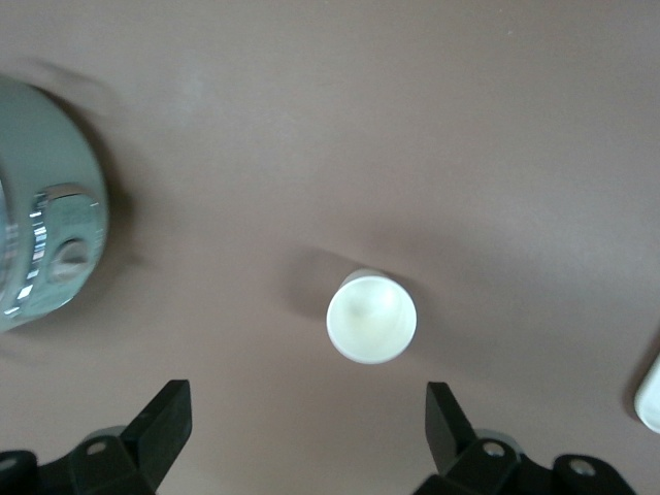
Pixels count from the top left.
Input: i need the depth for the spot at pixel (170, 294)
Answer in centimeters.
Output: ~42.9cm
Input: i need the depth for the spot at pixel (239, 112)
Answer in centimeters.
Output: ~39.4cm
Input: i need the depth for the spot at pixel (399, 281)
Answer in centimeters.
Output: ~42.0cm
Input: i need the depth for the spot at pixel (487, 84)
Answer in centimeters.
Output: ~38.3cm
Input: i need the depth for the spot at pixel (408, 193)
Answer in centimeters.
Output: ~40.4cm
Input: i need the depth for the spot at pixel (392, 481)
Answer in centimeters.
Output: ~46.3cm
